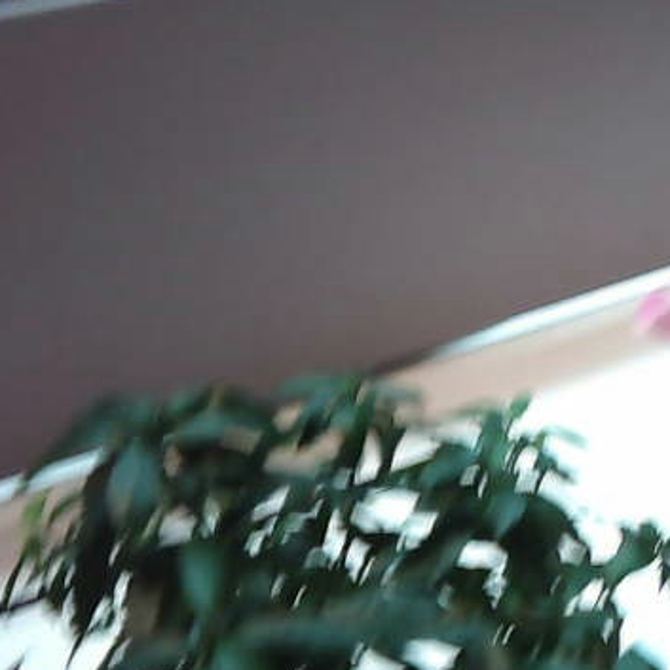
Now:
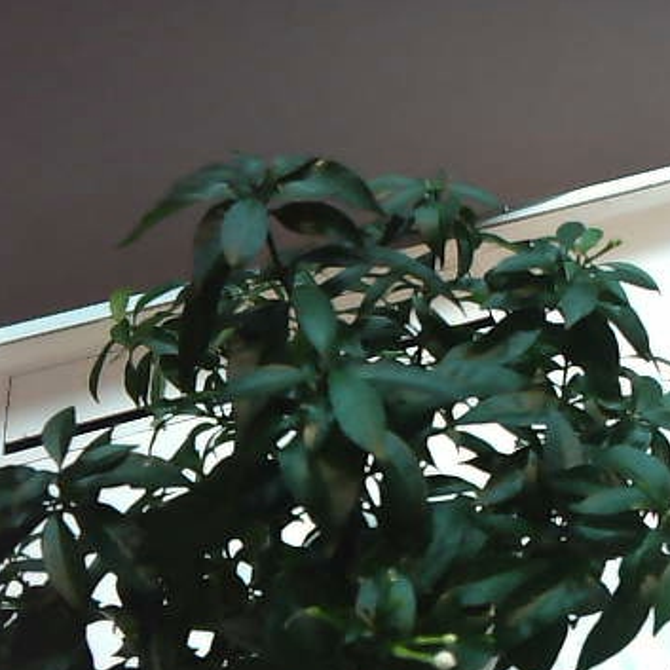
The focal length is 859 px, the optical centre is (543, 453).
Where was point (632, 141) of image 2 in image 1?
[568, 268]
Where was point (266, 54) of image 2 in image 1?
[198, 219]
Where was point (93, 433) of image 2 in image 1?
[33, 611]
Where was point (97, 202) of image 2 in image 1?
[33, 373]
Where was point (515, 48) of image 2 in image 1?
[444, 194]
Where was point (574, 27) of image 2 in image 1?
[500, 170]
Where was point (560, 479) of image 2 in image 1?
out of view
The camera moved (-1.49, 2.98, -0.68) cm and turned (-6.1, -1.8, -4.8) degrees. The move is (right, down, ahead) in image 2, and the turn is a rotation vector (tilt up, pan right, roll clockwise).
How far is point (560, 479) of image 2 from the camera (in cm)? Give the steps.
Match in image 1: out of view, so can't triangulate
Depth by eye: about 21.2 cm
